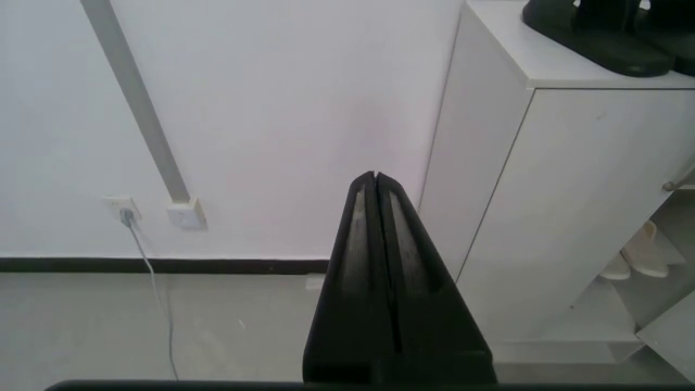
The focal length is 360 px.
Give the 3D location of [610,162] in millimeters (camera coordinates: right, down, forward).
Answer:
(293, -42, 391)

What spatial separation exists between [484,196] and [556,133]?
111 millimetres

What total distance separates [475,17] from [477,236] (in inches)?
11.31

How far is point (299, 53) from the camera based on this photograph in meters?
0.568

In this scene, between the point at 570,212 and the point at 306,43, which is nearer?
the point at 570,212

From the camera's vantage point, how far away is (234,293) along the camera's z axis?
0.962 metres

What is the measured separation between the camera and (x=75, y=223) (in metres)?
0.862

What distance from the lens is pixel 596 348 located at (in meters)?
0.868

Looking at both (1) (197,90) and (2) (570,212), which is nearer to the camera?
(2) (570,212)

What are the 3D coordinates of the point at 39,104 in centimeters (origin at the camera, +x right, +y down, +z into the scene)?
(-54.7, -17.0, 63.2)

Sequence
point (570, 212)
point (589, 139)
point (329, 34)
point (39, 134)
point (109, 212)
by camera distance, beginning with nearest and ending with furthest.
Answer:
point (589, 139)
point (570, 212)
point (329, 34)
point (39, 134)
point (109, 212)

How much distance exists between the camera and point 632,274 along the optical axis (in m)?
0.779

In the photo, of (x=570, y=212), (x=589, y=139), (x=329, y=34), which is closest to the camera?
(x=589, y=139)

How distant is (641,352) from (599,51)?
34.65 inches

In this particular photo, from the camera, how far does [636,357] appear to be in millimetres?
868

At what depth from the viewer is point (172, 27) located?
21.26 inches

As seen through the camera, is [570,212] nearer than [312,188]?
Yes

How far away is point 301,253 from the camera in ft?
3.109

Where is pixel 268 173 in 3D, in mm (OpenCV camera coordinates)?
(-162, -56, 745)

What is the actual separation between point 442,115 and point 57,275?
1.111m

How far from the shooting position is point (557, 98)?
33.2cm

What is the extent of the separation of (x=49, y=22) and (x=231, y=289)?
0.684m

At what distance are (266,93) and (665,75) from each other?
52.7 centimetres
